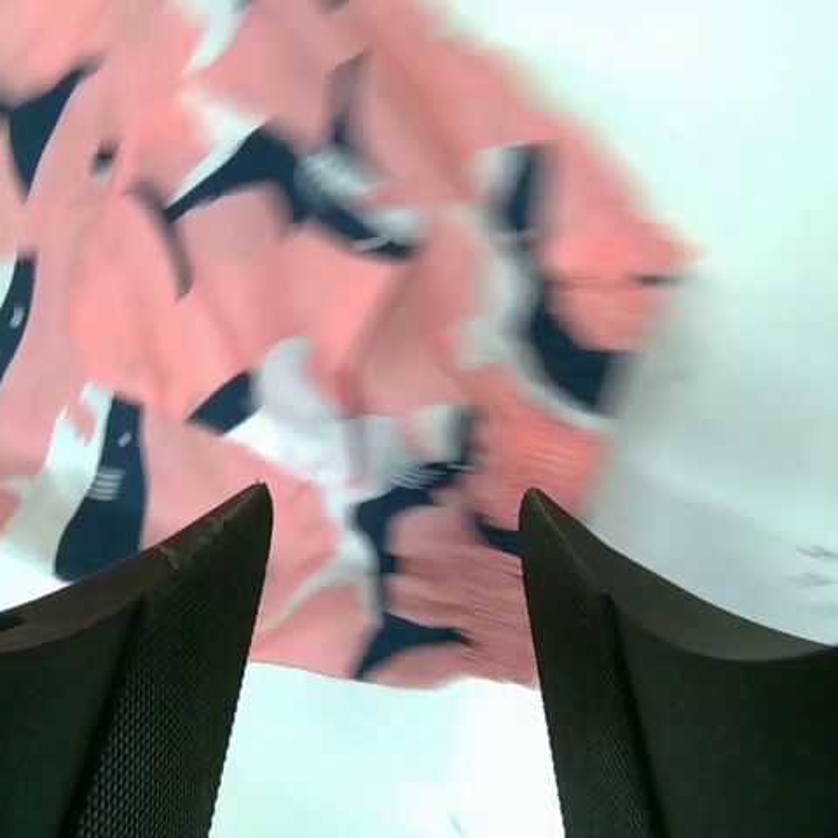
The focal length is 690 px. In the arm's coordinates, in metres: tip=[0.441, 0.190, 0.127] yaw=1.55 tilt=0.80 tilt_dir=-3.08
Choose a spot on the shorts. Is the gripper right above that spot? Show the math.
Shorts: at (281, 315)
Going straight down, the gripper lands at: (421, 451)
Offset right in the image ≈ -0.046 m
Offset up in the image ≈ 0.044 m
Image right, in the arm's axes = (cos(yaw), sin(yaw)) = (cos(1.55), sin(1.55)) = (0.021, 1.000)
Image up, in the arm's axes = (-sin(yaw), cos(yaw)) = (-1.000, 0.021)
Move = offset right × image right + offset up × image up = -0.046 × (0.021, 1.000) + 0.044 × (-1.000, 0.021) = (-0.045, -0.045) m
Target = tip + move = (0.441, 0.190) + (-0.045, -0.045) = (0.396, 0.145) m
Distance to move = √((-0.045)² + (-0.045)²) = 0.064 m
Lined up (within 0.02 m)? 0.064 ≥ 0.02, so no
